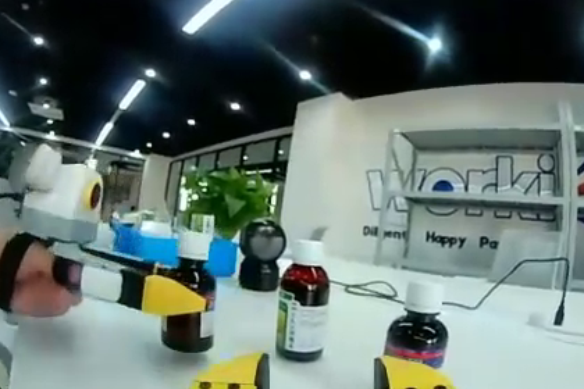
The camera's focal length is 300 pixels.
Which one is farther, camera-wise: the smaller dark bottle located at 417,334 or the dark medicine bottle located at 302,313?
the dark medicine bottle
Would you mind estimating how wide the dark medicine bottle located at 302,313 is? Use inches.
approximately 1.7in
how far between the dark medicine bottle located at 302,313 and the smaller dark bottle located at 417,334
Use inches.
approximately 4.3in
